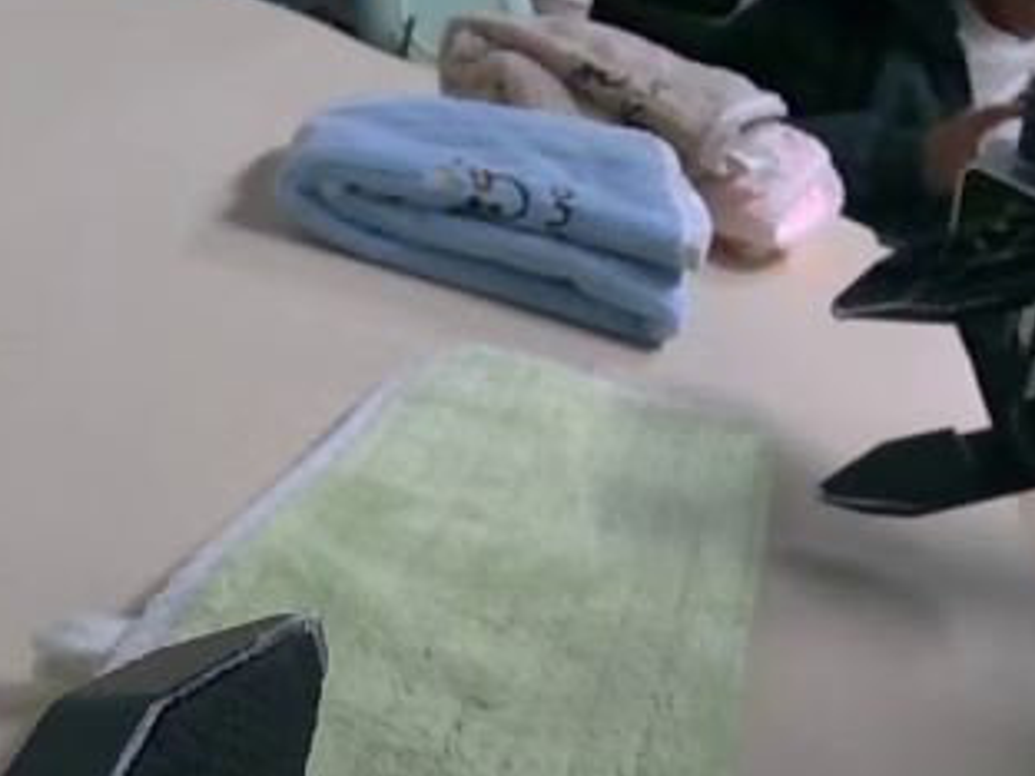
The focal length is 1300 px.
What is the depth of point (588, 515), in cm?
36.3
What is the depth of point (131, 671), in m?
0.08
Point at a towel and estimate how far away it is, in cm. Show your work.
Location: (562, 217)
Edge pixels: (302, 133), (701, 257)
Span in pixels = √((701 - 302)² + (257 - 133)²) = 418 px
Physical span ≈ 15.5 cm
Distance = focal length · physical span / span in pixels = 1300 · 15.5 / 418 = 48.2 cm
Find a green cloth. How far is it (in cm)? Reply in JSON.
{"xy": [525, 555], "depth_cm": 32.9}
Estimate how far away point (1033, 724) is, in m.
0.35
